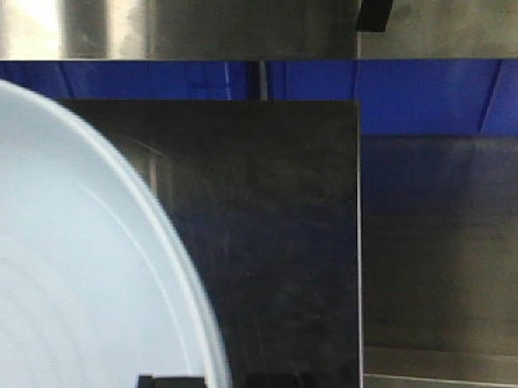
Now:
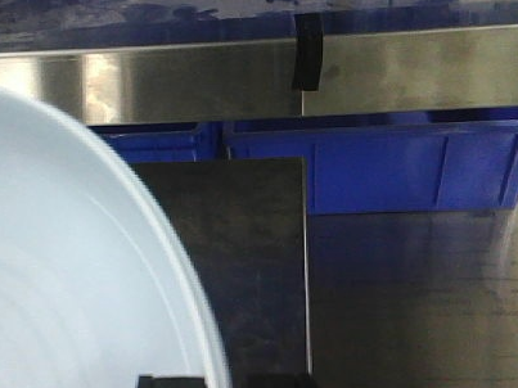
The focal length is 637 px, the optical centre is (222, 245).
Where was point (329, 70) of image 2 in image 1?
[400, 9]
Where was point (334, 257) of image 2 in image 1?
[368, 184]
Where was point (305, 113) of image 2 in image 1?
[364, 55]
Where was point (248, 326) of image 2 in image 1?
[296, 299]
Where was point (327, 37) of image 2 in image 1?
out of view
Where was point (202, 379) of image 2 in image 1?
on the gripper
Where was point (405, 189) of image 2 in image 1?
[449, 114]
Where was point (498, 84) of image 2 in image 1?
out of view
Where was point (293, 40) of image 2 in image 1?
out of view
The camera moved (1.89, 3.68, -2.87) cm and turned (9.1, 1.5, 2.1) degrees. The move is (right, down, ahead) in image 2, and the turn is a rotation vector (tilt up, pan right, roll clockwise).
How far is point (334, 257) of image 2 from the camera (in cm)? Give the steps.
In image 1: (368, 184)
Lens distortion: small
Corrected for the turn = (368, 184) rotated by (-9.1, -1.5, -2.1) degrees = (350, 280)
Shift in y = 280 - 257 = 23 px
Pixels from centre = 280 - 245 = 35 px
Depth = (focal length × move down - pixels from centre × move ahead) / shift = (637 × 3.68 - 35 × (-2.87)) / 23 = (2344.16 - (-100.45)) / 23 = 2444.61 / 23 = 106.3 cm
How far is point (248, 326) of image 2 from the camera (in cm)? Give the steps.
In image 1: (296, 299)
Lens distortion: small
Corrected for the turn = (296, 299) rotated by (-9.1, -1.5, -2.1) degrees = (285, 400)
Shift in y = 400 - 326 = 74 px
Pixels from centre = 400 - 245 = 155 px
Depth = (focal length × move down - pixels from centre × move ahead) / shift = (637 × 3.68 - 155 × (-2.87)) / 74 = (2344.16 - (-444.85)) / 74 = 2789.01 / 74 = 37.7 cm
